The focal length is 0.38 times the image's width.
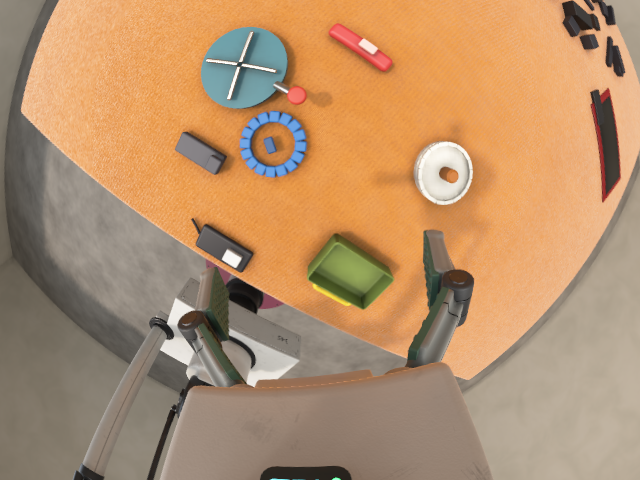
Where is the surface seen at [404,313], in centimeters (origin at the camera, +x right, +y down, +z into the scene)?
(21.3, 18.5, 56.9)

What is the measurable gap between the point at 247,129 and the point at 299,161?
0.347 feet

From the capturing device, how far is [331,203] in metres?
0.444

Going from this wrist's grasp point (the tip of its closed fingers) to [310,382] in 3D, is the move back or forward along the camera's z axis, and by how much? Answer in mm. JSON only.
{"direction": "back", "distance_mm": 97}

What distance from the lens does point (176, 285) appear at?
1433 millimetres

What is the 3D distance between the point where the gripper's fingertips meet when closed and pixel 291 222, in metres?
0.310

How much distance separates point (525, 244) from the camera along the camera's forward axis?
1.610ft

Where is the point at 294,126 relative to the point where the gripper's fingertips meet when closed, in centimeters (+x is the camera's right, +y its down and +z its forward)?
(-4.2, -20.3, 21.1)

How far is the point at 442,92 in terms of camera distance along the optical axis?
1.143 feet

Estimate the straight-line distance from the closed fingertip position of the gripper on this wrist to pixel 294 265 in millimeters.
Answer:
349

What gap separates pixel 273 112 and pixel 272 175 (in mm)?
109

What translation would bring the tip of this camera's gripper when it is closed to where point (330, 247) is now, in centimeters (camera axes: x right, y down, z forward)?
(1.9, -0.3, 28.0)

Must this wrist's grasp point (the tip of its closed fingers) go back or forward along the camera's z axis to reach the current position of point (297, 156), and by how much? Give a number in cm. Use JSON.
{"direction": "forward", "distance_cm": 23.4}

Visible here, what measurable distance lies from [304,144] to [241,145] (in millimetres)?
108

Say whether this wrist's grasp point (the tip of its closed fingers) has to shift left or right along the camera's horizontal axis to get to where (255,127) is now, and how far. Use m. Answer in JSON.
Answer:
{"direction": "left", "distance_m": 0.108}

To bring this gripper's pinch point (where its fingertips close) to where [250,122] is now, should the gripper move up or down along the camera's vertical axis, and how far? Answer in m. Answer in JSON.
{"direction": "up", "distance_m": 0.213}

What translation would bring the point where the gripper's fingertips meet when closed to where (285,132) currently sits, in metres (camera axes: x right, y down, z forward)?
(-0.059, -0.200, 0.228)

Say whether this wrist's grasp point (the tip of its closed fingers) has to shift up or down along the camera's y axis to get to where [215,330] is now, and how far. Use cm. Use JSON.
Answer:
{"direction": "down", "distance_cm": 3.4}

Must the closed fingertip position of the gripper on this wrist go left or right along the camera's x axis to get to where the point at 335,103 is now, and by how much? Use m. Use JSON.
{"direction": "right", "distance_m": 0.026}

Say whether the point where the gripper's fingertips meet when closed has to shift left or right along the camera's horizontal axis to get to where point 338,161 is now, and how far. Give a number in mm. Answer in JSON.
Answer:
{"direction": "right", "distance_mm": 32}
